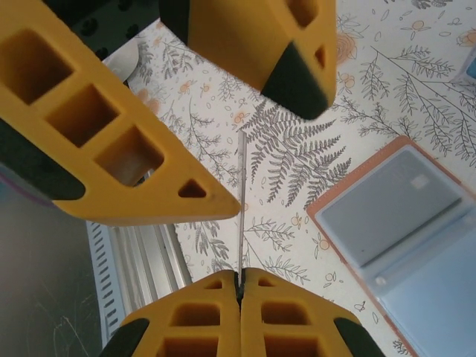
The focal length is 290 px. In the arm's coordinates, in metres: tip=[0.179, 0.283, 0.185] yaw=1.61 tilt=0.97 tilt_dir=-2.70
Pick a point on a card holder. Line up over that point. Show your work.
Card holder: pixel (397, 219)
Where the gripper would land: (347, 293)
Error right in the picture ~ 0.046 m
Error up in the picture ~ 0.051 m
Picture right, in the arm's axes = (cos(yaw), sin(yaw)) = (cos(1.61), sin(1.61)) = (-0.039, 0.999)
Picture up, in the arm's axes = (-sin(yaw), cos(yaw)) = (-0.999, -0.039)
Move = error right * picture right + error up * picture up = 0.046 * (-0.039, 0.999) + 0.051 * (-0.999, -0.039) = (-0.053, 0.044) m
Target = tip + move = (0.179, 0.283) + (-0.053, 0.044) = (0.126, 0.327) m
Length of the move = sqrt((-0.053)**2 + 0.044**2) = 0.069 m
Lined up before moving (within 0.02 m)? 0.069 >= 0.02, so no
